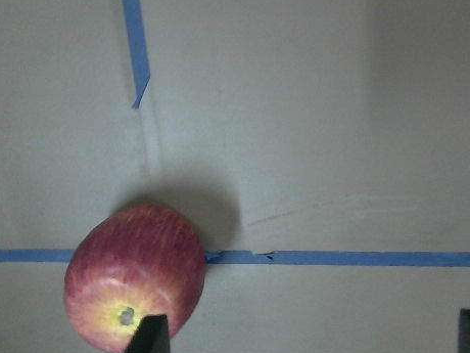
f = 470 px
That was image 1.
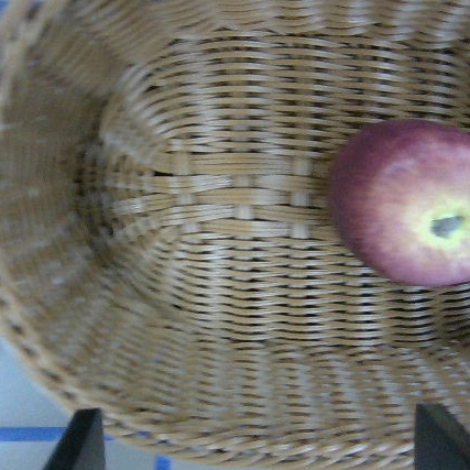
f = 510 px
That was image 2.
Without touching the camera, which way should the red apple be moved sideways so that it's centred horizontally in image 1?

right

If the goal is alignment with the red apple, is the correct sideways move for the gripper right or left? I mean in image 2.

right

